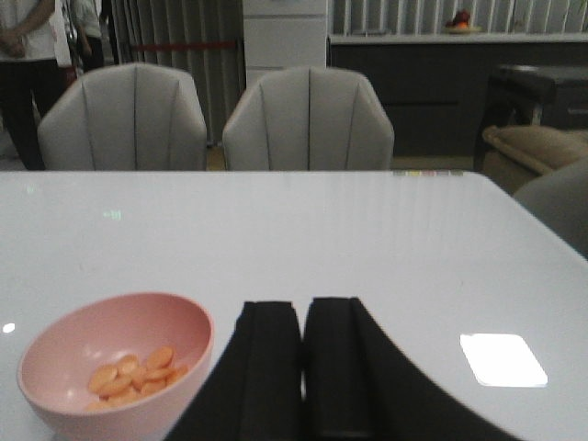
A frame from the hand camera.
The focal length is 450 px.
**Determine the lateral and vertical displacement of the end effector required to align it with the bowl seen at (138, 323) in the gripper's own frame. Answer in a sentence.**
The gripper should go 0.132 m left and 0.151 m down.

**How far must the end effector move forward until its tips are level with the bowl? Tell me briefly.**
0.222 m more.

